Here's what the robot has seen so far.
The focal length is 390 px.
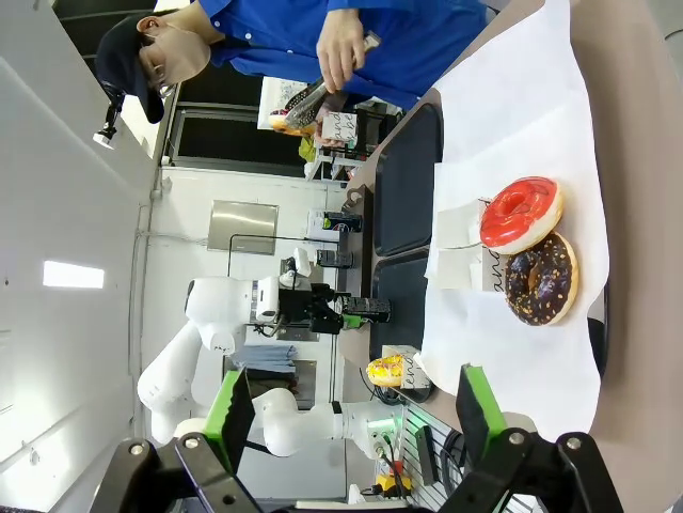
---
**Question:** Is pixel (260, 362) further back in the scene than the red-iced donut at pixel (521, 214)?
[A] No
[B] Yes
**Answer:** B

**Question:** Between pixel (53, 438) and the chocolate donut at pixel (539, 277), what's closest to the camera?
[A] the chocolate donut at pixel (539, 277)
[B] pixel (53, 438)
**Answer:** A

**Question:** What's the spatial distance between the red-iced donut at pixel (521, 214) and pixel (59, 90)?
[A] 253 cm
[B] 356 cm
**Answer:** B

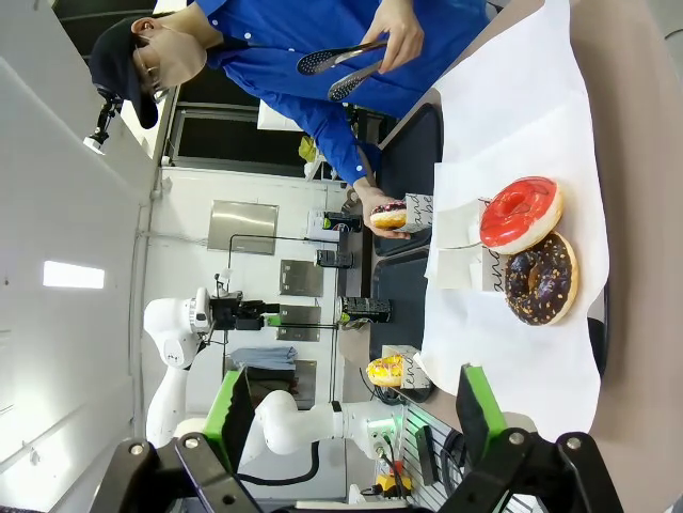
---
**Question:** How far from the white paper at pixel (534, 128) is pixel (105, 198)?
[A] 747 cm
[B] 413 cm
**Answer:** B

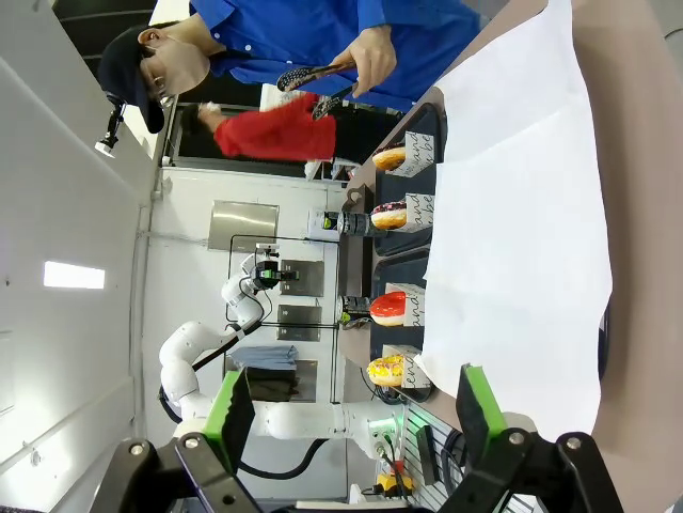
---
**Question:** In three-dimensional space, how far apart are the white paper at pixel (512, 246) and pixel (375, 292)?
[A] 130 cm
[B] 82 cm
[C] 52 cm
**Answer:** C

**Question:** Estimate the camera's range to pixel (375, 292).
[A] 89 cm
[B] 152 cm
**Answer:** A

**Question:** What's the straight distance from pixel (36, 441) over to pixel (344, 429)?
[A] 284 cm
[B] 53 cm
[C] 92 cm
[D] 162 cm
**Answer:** A

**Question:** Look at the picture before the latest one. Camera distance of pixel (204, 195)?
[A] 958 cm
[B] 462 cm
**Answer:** B

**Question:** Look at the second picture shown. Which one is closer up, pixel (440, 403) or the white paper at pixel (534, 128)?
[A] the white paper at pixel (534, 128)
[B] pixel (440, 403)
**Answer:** A

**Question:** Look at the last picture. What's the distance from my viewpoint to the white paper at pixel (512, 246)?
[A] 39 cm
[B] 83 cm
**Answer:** A

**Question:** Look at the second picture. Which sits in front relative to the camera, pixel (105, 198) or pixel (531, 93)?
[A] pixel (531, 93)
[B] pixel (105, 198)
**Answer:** A

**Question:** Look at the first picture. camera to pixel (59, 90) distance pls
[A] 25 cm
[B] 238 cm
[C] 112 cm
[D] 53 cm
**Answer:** B

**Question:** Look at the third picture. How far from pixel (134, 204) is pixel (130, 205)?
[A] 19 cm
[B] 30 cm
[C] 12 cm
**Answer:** C

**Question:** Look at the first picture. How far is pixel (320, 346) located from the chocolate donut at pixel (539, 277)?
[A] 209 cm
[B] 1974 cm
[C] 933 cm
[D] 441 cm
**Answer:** D

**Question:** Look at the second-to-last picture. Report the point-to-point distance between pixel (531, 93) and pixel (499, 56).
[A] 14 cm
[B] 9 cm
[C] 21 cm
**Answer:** B

